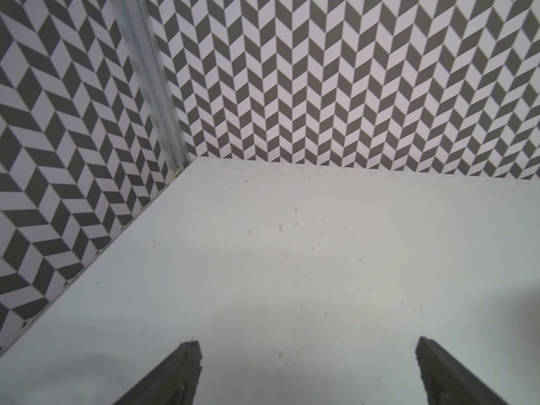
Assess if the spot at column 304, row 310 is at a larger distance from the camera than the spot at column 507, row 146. Nope.
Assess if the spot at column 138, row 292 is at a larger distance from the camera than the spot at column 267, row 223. Nope.
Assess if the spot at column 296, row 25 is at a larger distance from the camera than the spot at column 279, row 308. Yep.
